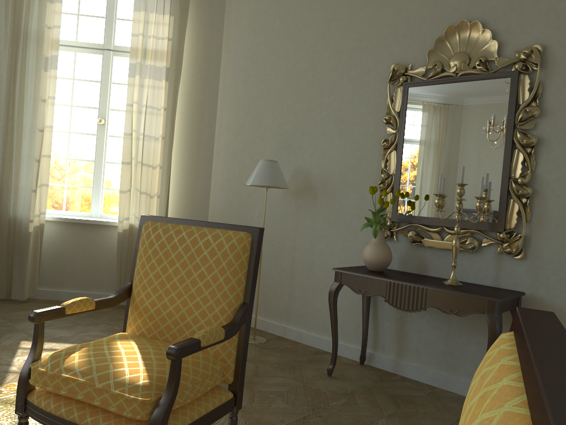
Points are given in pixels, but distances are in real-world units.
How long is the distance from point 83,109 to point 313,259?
3.10 metres

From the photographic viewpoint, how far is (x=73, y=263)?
509 cm

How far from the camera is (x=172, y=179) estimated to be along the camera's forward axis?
5137 mm

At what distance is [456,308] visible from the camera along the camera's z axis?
2.88 metres

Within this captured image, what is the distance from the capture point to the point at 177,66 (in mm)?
4951

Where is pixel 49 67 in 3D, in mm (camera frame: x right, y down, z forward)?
(-2295, -1426, 4817)

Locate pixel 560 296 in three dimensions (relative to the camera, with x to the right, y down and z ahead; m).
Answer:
(1.69, 0.51, 2.99)

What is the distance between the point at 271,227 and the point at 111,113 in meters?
2.31

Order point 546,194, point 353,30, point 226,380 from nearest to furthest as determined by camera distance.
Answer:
1. point 226,380
2. point 546,194
3. point 353,30

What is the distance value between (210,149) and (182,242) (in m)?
3.06

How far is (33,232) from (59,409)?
11.7ft

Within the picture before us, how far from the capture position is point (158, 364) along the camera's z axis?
1.81m

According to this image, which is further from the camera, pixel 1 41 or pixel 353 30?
pixel 1 41

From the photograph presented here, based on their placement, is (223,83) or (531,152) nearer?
(531,152)

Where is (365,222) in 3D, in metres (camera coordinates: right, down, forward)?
(0.66, 0.08, 3.92)

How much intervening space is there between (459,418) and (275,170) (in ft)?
7.42

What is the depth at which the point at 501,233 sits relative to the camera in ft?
10.4

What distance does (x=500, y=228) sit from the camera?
318 centimetres

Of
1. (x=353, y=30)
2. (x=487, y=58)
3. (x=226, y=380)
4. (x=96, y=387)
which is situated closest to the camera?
(x=96, y=387)

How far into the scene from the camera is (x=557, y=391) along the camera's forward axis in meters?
0.35

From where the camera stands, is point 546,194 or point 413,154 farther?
point 413,154

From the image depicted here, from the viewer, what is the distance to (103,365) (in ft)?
5.76

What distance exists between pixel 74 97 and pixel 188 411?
451 cm
